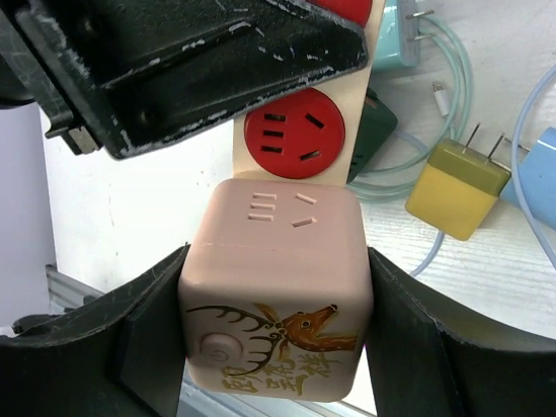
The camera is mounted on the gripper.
What depth does the camera see the pink cube at pixel 275,281 at? Answer in a sentence.

The picture puts the pink cube at pixel 275,281 at a depth of 10.7 centimeters.

What depth does the camera see point 552,287 at? Answer in a sentence.

The picture puts point 552,287 at a depth of 21.4 centimeters.

What depth does the camera see the red outlet at pixel 293,132 at? Answer in a sentence.

The picture puts the red outlet at pixel 293,132 at a depth of 13.7 centimeters.

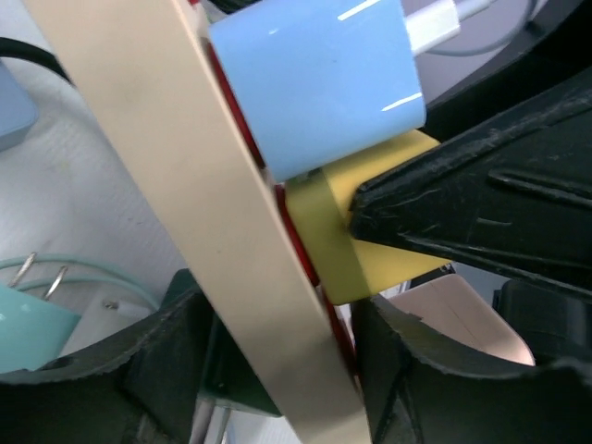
What depth does the camera see the beige strip at pixel 185,166 at? Answer in a sentence.

The picture puts the beige strip at pixel 185,166 at a depth of 8.3 centimeters.

What depth does the camera see point 24,339 at? Answer in a sentence.

The picture puts point 24,339 at a depth of 12.8 centimeters.

What depth does the camera see point 539,247 at? Answer in a sentence.

The picture puts point 539,247 at a depth of 9.3 centimeters.

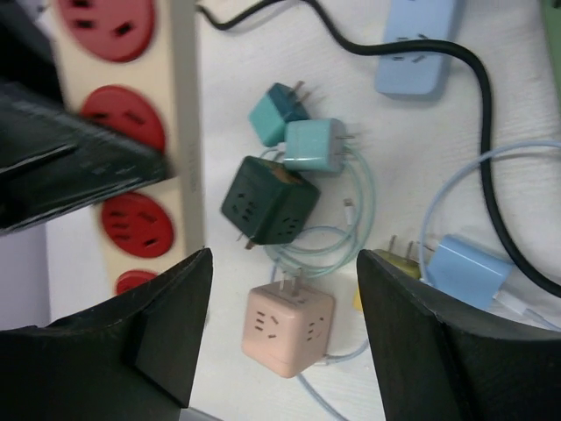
What depth does the camera see the light blue strip at pixel 409,77 at? Answer in a sentence.

The picture puts the light blue strip at pixel 409,77 at a depth of 23.0 centimeters.

What depth does the camera see the dark green plug cube at pixel 267,200 at? Answer in a sentence.

The picture puts the dark green plug cube at pixel 267,200 at a depth of 26.8 centimeters.

What depth does the camera see point 442,87 at? Answer in a sentence.

The picture puts point 442,87 at a depth of 23.4 centimeters.

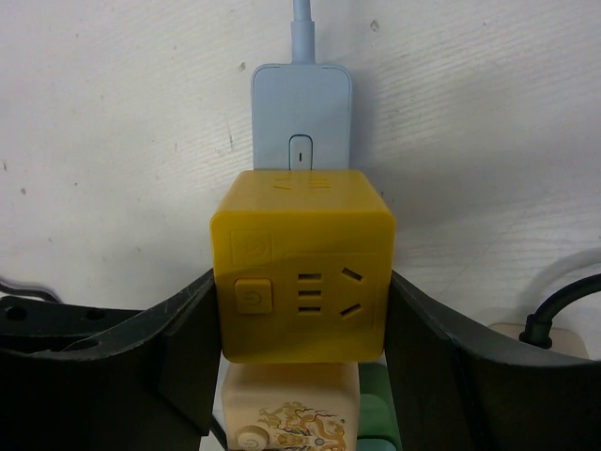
What depth does the camera see the blue strip at pixel 300,104 at? Answer in a sentence.

The picture puts the blue strip at pixel 300,104 at a depth of 16.1 centimeters.

What depth does the camera see point 314,211 at? Answer in a sentence.

The picture puts point 314,211 at a depth of 11.4 centimeters.

What depth does the camera see the yellow cube at pixel 300,236 at? Answer in a sentence.

The picture puts the yellow cube at pixel 300,236 at a depth of 11.6 centimeters.

